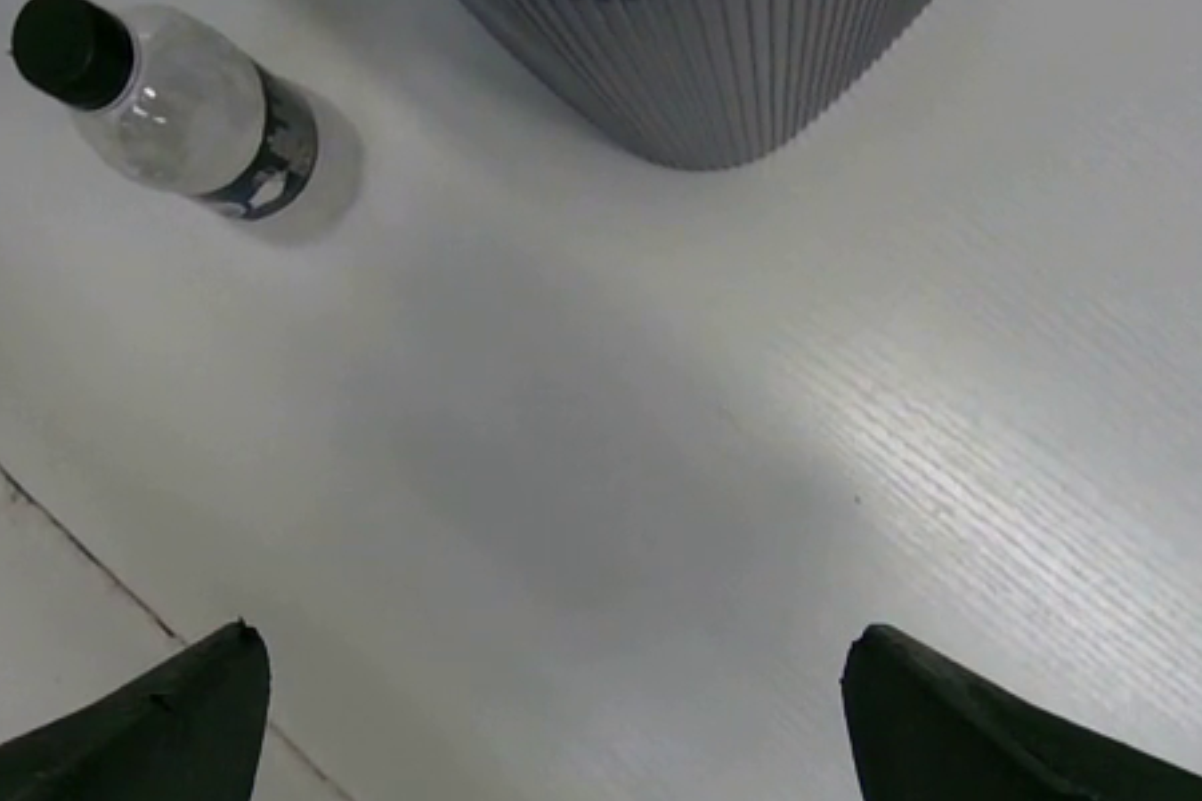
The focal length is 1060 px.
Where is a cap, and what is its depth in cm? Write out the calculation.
Pixel: (70, 46)
Endpoints: (51, 95), (95, 7)
Span in pixels = √((95 - 51)² + (95 - 7)²) = 98 px
Actual span ≈ 2.8 cm
Distance = focal length · actual span / span in pixels = 1060 · 2.8 / 98 = 30.3 cm
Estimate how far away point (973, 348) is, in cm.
39.3
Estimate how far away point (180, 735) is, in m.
0.114
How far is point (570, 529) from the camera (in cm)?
43.0
